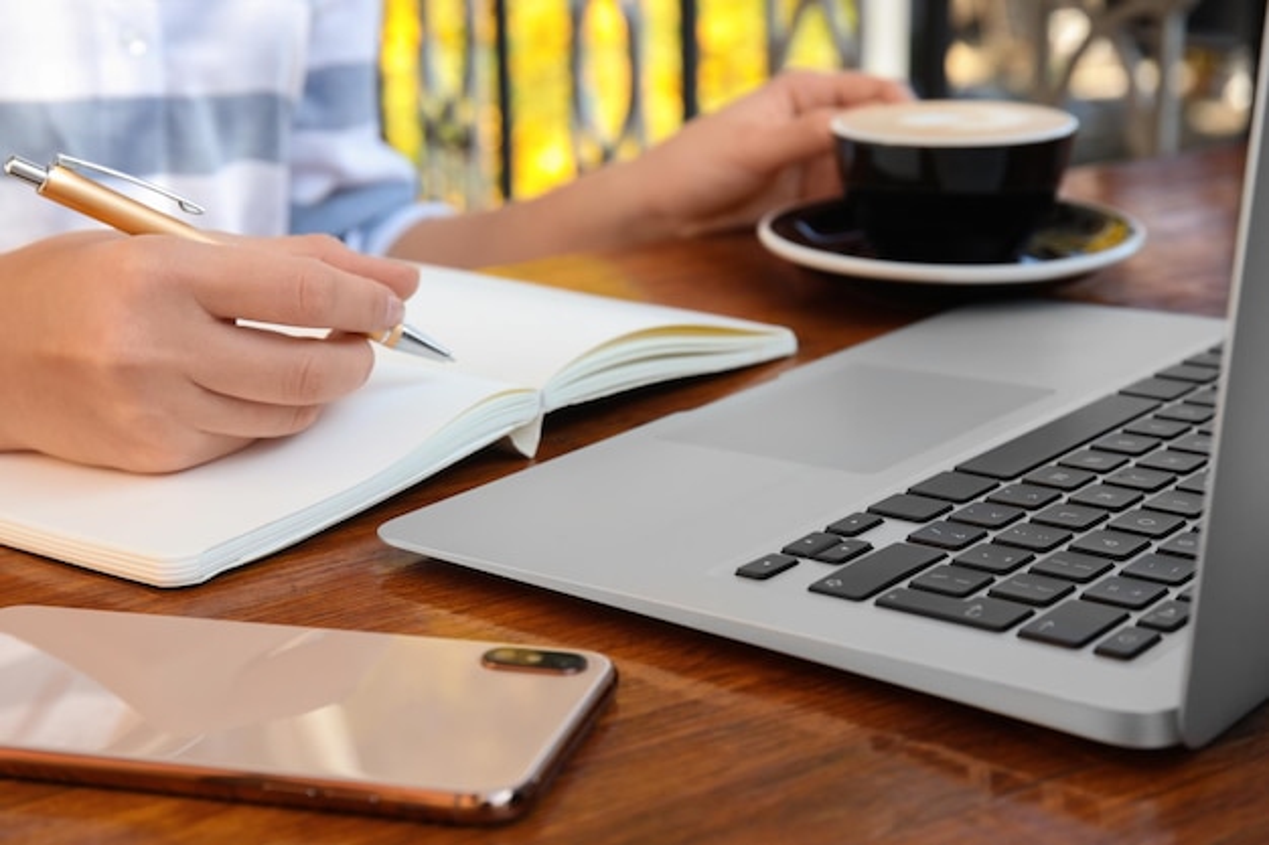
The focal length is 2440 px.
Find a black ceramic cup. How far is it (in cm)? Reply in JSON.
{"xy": [951, 177], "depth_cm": 85.5}
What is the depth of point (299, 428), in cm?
67.8
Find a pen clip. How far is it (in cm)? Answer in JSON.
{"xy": [128, 179], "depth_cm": 69.1}
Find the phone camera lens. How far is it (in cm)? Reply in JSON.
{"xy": [534, 659], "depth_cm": 53.9}
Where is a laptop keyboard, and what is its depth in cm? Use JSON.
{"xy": [1044, 527], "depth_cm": 59.4}
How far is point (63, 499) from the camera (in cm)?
65.3
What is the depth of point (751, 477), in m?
0.65
